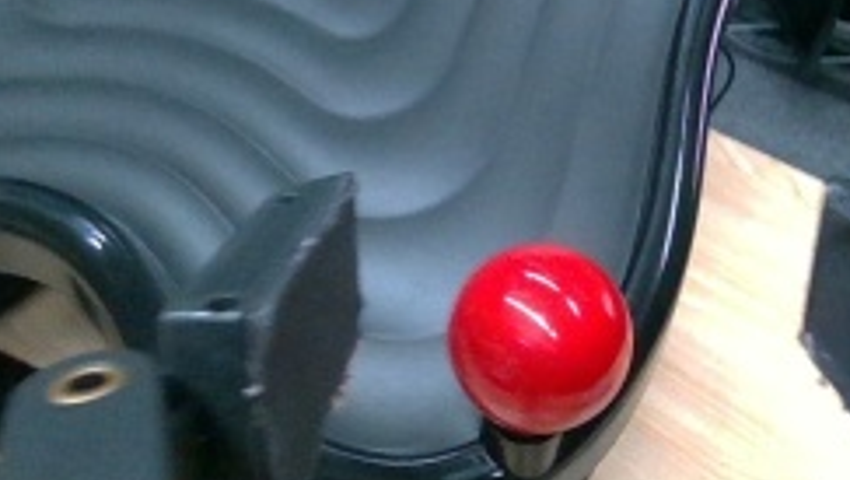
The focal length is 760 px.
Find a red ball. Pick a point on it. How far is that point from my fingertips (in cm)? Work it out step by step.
Where the fingertips would meet: at (569, 254), depth ≈ 11.2 cm
Red ball: at (540, 327), depth ≈ 11.4 cm
Forward = object depth - fingertip depth = 11.4 - 11.2 = 0.2 cm
Right of the fingertips ≈ -0.4 cm
Down from the fingertips ≈ 1.1 cm
Total distance = √(forward² + right² + down²) = √(0.2² + (-0.4)² + 1.1²) = 1.2 cm
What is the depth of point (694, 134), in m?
0.162
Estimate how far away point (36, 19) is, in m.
0.223
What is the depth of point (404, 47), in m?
0.198
